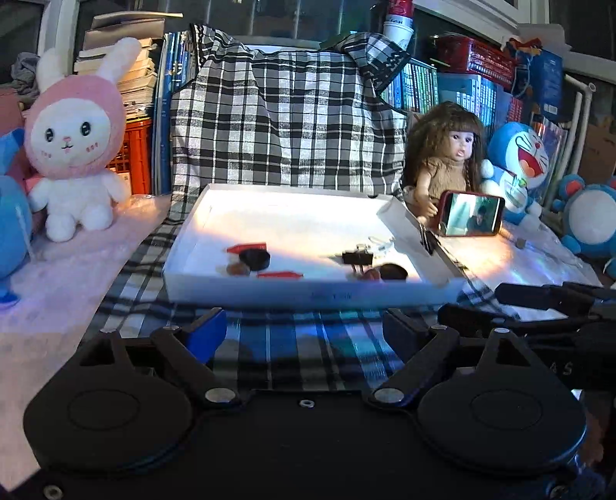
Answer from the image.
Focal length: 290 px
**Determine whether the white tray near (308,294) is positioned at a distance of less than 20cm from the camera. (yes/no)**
No.

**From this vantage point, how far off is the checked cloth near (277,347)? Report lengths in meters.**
0.219m.

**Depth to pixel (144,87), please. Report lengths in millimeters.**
346mm.

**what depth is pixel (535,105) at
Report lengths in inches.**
20.8in.

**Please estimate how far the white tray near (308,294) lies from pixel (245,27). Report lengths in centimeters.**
72.4cm.

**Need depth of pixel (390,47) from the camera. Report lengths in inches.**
15.0in.

